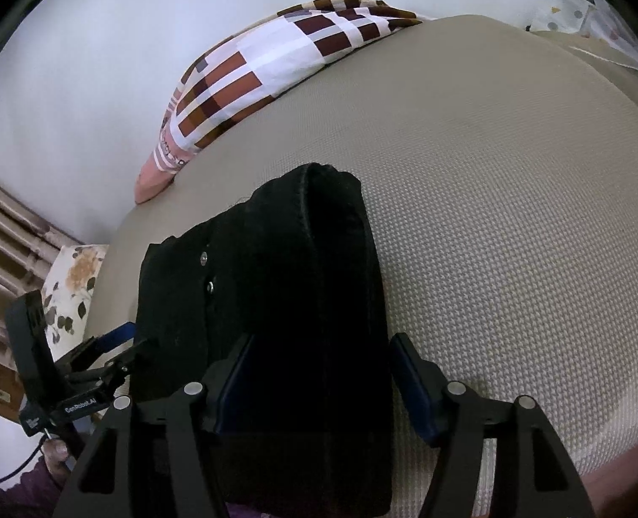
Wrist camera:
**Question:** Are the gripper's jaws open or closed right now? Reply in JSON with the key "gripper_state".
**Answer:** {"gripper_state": "open"}

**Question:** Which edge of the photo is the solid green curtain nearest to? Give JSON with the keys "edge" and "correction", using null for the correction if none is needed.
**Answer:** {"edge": "left", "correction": "The curtain is not solid green; it is striped in brownish-grey tones."}

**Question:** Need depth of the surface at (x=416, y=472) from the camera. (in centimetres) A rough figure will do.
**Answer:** 9cm

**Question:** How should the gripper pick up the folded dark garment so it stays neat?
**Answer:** Grip through all the layers at a thick folded edge and lift slowly so it doesn't unfold.

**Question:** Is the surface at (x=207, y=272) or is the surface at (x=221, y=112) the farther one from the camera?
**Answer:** The surface at (x=221, y=112)

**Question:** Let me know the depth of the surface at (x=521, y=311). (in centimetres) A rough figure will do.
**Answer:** 10cm

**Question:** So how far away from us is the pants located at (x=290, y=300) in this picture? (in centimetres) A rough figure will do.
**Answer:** 11cm

